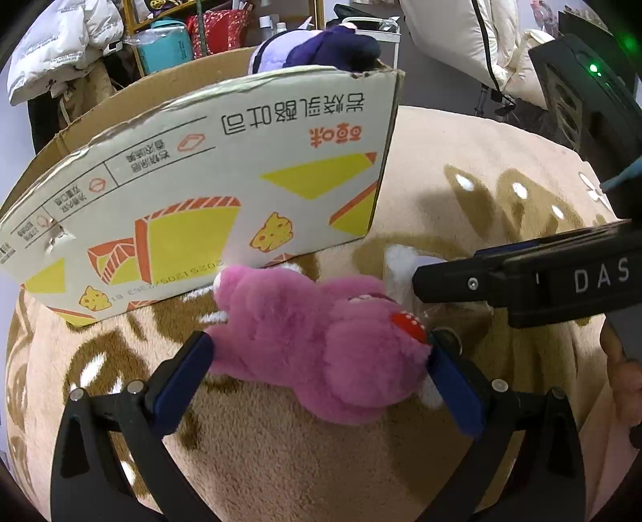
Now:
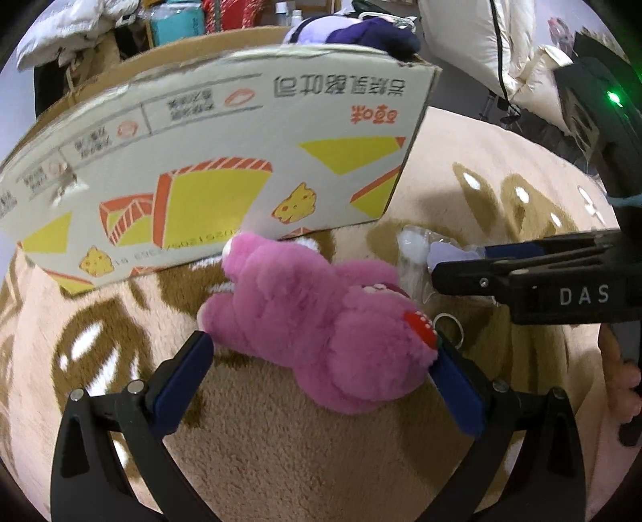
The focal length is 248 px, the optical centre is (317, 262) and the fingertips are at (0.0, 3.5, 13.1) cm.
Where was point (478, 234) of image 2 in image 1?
[474, 239]
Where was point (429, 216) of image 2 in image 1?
[420, 226]
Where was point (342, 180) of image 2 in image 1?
[315, 204]
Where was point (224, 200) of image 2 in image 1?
[200, 237]
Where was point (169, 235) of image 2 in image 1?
[155, 272]
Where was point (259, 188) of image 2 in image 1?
[231, 223]
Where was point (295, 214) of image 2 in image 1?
[274, 242]
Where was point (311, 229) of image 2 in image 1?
[293, 255]
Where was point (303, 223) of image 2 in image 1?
[283, 249]
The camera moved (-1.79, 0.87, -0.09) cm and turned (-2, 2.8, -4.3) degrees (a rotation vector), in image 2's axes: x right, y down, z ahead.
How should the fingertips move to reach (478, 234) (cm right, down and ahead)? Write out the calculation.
In image 1: (474, 239)
Lens distortion: too large to triangulate
Estimated depth ≈ 17.4 cm
Right of the camera ≈ 13.3 cm
Down from the camera ≈ -2.3 cm
From the fingertips = (right, down, depth) − fingertips = (13.3, -2.3, 17.4) − (0.0, 3.5, 13.1) = (13.3, -5.8, 4.3) cm
Would closing now pinch that exact spot? no
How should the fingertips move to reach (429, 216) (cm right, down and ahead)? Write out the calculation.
In image 1: (420, 226)
Lens distortion: too large to triangulate
Estimated depth ≈ 17.9 cm
Right of the camera ≈ 8.8 cm
Down from the camera ≈ -3.6 cm
From the fingertips = (right, down, depth) − fingertips = (8.8, -3.6, 17.9) − (0.0, 3.5, 13.1) = (8.8, -7.1, 4.8) cm
Would closing now pinch that exact spot? no
